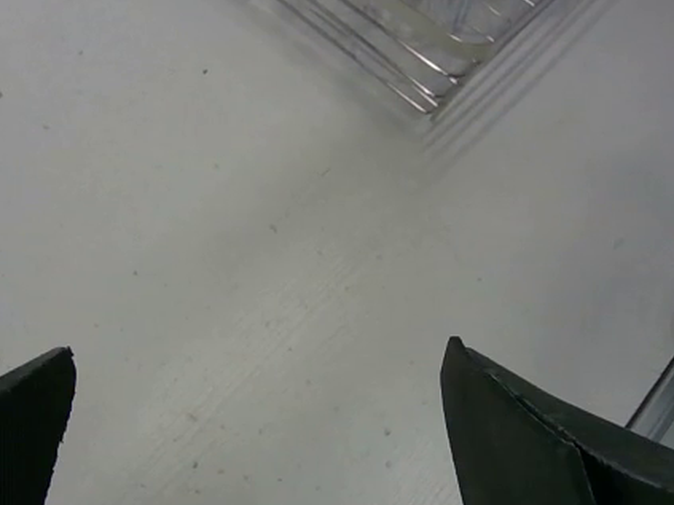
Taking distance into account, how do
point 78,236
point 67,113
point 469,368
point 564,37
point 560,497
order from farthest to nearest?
point 564,37
point 67,113
point 78,236
point 469,368
point 560,497

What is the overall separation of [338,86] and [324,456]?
0.288 metres

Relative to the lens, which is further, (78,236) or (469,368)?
(78,236)

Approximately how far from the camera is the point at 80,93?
18.31 inches

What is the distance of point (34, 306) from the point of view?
0.393 m

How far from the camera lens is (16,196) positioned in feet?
1.384

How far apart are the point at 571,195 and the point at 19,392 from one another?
464mm

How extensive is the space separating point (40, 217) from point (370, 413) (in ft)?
0.861

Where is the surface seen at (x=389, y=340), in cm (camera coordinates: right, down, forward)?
(3.5, 6.0, 42.7)

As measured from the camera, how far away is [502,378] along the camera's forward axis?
0.421 feet

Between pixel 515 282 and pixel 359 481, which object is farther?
pixel 515 282

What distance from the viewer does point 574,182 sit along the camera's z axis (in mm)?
509

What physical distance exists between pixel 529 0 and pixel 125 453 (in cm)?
51.0

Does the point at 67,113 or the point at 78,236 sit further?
the point at 67,113

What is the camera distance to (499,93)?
0.533 metres

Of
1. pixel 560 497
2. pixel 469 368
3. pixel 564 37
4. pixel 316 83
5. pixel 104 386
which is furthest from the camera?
pixel 564 37

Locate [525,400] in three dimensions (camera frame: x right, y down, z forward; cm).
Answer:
(3.5, 2.7, 11.6)

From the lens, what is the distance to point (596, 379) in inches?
17.42

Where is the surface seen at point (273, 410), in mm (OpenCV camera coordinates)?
(-41, 101, 393)

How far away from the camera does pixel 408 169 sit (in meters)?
0.486

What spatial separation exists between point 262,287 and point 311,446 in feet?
0.366

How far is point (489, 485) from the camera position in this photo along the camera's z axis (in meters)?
0.124

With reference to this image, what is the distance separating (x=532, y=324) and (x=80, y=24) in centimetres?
41.9
